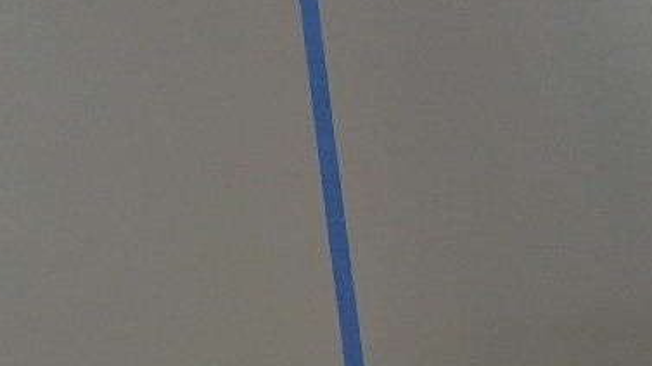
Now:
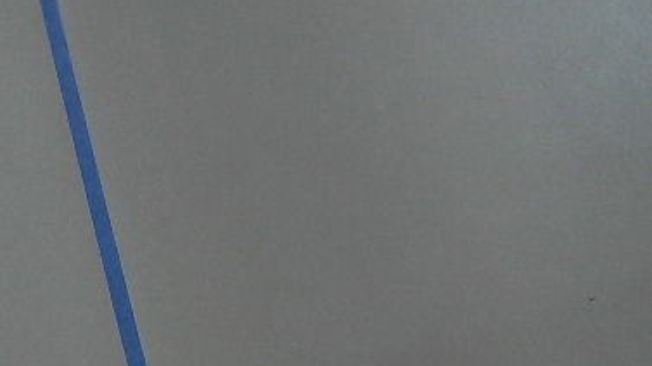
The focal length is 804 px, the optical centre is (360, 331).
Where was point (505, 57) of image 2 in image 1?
out of view
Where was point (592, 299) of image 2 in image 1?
out of view
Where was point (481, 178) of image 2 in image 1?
out of view
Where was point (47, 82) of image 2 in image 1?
out of view
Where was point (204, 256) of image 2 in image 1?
[429, 170]
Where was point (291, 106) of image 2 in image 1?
[544, 21]
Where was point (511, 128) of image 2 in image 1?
out of view
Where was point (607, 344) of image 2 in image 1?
out of view
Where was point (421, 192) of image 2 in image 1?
out of view
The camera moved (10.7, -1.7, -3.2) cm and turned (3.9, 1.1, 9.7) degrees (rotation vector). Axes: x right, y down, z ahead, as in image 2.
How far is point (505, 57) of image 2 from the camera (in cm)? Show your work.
Match in image 1: out of view, so can't triangulate
Estimated depth ≈ 49.6 cm
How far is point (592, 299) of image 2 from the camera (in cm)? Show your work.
Match in image 1: out of view, so can't triangulate
Estimated depth ≈ 46.5 cm
